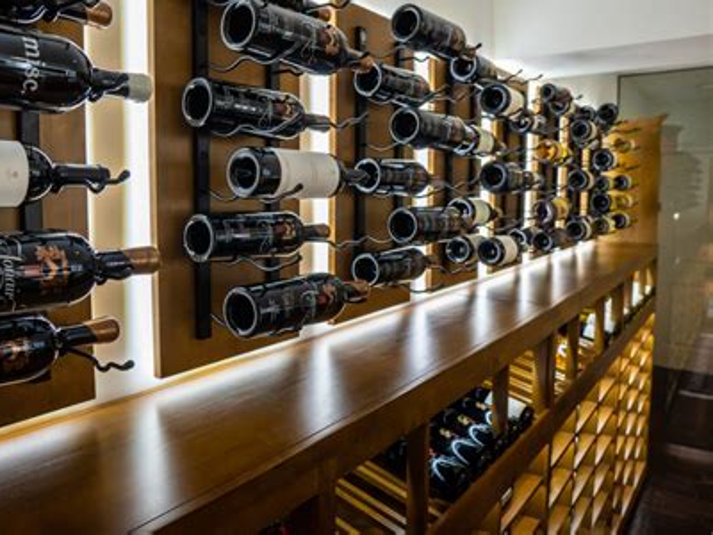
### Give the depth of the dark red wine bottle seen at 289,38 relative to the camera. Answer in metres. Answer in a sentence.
From the lens, the dark red wine bottle seen at 289,38 is about 1.133 m away.

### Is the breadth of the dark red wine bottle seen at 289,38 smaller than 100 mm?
Yes

